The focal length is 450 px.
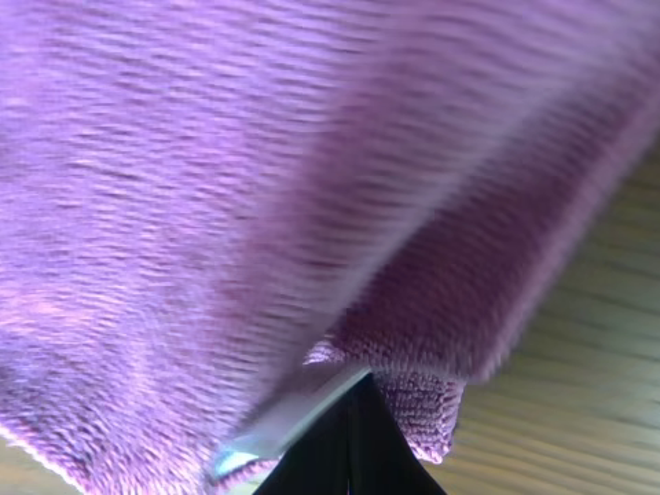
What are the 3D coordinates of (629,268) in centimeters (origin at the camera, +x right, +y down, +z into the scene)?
(5.2, 0.4, 7.6)

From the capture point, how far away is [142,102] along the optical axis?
8.0cm

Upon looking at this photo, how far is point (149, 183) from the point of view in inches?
3.40

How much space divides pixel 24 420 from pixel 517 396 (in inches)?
4.61

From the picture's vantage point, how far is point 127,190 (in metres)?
0.09

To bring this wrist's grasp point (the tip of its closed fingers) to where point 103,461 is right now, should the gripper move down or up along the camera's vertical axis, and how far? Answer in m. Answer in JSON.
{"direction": "down", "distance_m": 0.020}

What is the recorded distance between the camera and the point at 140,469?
114 mm

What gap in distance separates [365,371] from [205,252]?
0.04 m

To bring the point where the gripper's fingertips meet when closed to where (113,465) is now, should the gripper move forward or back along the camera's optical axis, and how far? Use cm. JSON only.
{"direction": "forward", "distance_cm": 1.9}

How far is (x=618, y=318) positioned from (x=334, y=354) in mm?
55

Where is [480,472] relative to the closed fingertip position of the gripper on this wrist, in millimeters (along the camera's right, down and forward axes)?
(33, 18, 7)

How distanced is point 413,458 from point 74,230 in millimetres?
77

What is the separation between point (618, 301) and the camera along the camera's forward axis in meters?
0.08

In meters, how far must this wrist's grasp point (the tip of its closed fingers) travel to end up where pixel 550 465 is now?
0.05

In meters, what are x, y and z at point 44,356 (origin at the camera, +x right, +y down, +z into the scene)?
(-0.066, 0.026, 0.105)

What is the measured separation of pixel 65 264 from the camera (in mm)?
95

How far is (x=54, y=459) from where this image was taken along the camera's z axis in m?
0.12

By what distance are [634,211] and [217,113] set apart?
7.3 cm

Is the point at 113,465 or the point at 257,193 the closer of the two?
the point at 257,193

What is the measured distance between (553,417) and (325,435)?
55mm

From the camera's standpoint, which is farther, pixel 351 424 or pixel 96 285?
pixel 96 285

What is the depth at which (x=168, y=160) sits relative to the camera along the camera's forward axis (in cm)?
8.4

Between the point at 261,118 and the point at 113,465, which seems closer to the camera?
the point at 261,118

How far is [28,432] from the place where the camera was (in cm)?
11.3

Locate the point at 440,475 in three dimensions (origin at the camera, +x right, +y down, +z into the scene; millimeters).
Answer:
(26, 54, 104)
